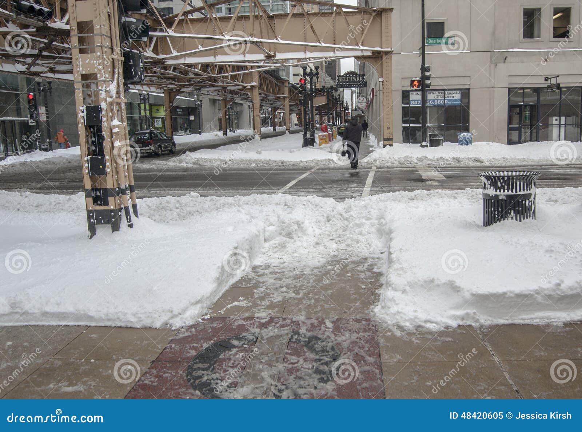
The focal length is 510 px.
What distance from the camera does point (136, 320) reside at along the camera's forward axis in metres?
4.91

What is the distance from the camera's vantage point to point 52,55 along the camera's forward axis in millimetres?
21484

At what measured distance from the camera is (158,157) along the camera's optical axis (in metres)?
31.9

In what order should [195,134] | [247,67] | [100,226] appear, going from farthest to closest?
[195,134] → [247,67] → [100,226]

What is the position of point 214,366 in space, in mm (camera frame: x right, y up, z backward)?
(-603, -1184, -4047)

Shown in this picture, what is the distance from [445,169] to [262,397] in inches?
656

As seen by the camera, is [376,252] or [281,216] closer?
[376,252]

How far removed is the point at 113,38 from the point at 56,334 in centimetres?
431

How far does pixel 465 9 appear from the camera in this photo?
1198 inches

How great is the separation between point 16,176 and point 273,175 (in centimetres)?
1069

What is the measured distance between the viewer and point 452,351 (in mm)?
4191

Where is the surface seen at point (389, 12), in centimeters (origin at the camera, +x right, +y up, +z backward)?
(452, 935, -2362)

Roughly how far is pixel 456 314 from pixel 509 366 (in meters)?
0.90

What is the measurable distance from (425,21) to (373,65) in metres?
7.14

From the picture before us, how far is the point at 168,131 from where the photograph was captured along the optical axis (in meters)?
40.5

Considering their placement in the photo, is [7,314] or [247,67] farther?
[247,67]

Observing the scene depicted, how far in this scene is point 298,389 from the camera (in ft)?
12.0

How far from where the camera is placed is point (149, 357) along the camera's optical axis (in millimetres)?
4242

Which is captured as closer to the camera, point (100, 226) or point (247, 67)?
point (100, 226)

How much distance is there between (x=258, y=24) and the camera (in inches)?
1060

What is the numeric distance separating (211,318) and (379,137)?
104 ft

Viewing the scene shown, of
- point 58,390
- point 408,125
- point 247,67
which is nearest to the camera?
point 58,390

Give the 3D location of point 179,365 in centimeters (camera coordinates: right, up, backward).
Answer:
(-89, -119, -409)
